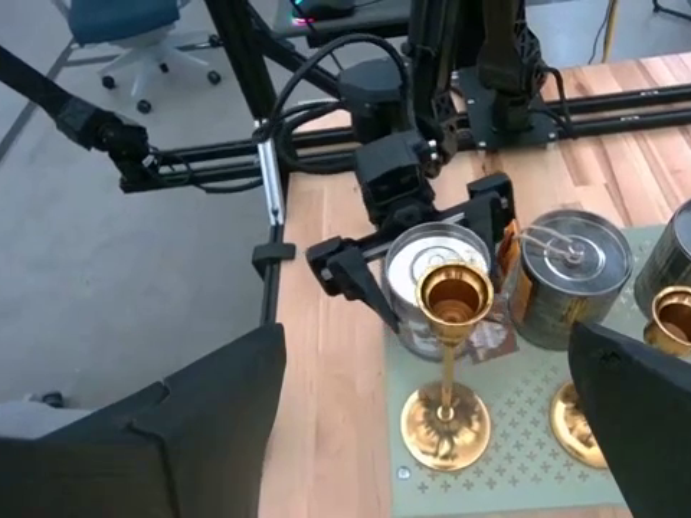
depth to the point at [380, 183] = 39 cm
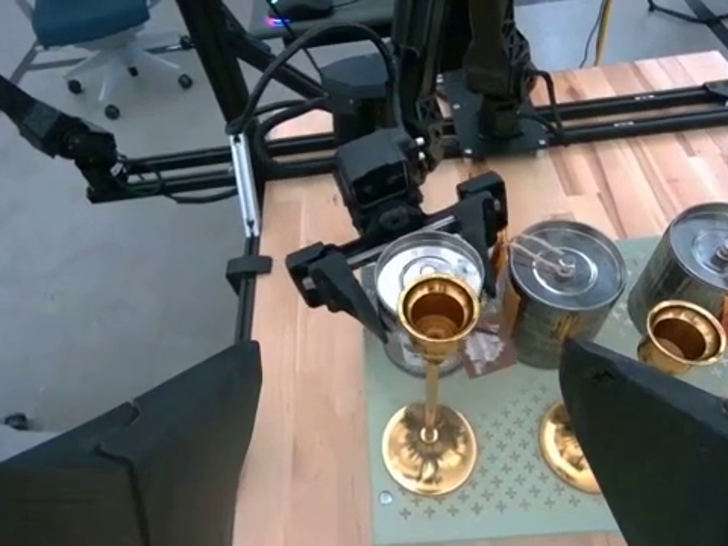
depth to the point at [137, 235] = 194 cm
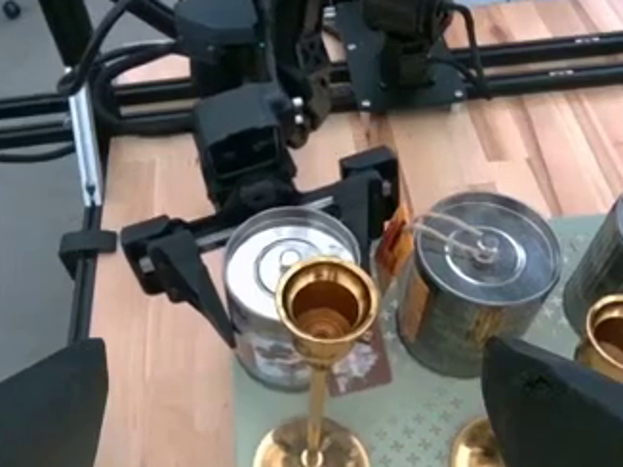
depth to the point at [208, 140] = 38 cm
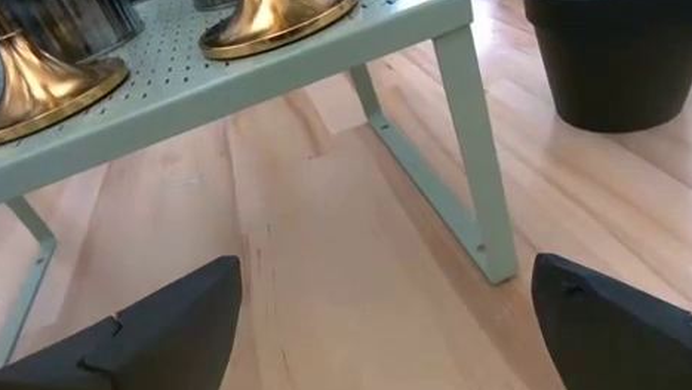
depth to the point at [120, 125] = 16 cm
